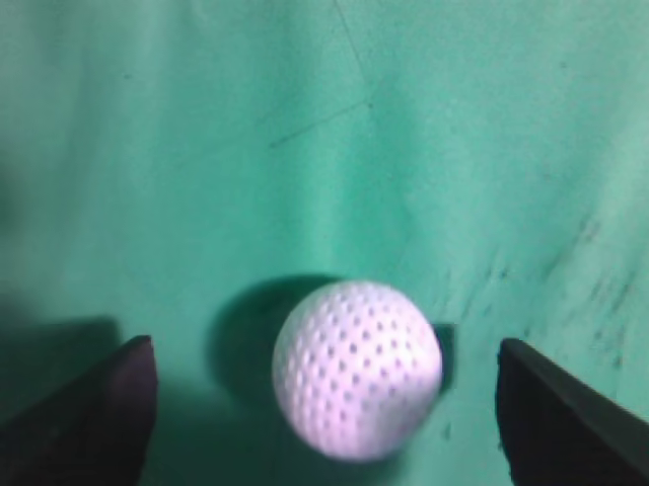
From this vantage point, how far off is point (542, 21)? That's 131 mm.
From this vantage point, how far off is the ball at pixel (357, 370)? That's 109 mm.
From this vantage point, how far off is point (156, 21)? That's 135 mm.
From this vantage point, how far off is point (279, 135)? That's 140 mm.
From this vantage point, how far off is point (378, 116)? That's 138 mm.
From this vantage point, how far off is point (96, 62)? That's 137 mm.
